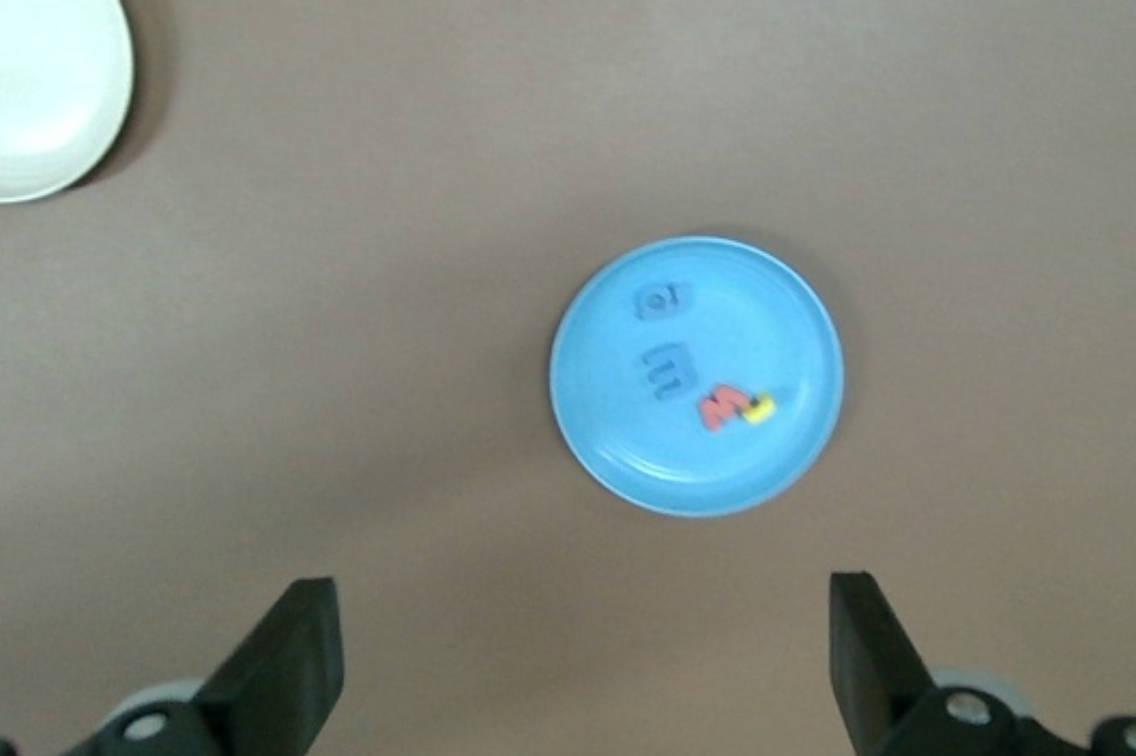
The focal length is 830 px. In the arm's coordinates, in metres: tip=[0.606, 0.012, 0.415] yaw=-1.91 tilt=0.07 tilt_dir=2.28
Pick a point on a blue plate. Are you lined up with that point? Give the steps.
Blue plate: at (696, 355)
Where the gripper would land: (641, 266)
Error right in the picture: about 0.038 m
Error up in the picture: about -0.065 m
Picture right, in the arm's axes = (cos(yaw), sin(yaw)) = (cos(-1.91), sin(-1.91)) = (-0.333, -0.943)
Picture up, in the arm's axes = (-sin(yaw), cos(yaw)) = (0.943, -0.333)
Move = error right * picture right + error up * picture up = 0.038 * (-0.333, -0.943) + (-0.065) * (0.943, -0.333) = (-0.074, -0.014) m
Goal = tip + move = (0.606, 0.012) + (-0.074, -0.014) = (0.532, -0.002) m
Length of the move = sqrt((-0.074)^2 + (-0.014)^2) = 0.075 m
Lined up (within 0.02 m)? 0.075 >= 0.02, so no
